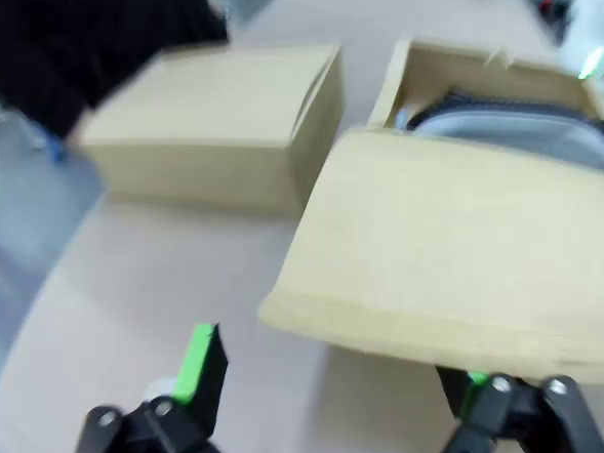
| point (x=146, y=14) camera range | 49.2 cm. |
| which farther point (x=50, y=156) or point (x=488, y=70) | Point (x=50, y=156). |
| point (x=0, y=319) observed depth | 107.7 cm. |
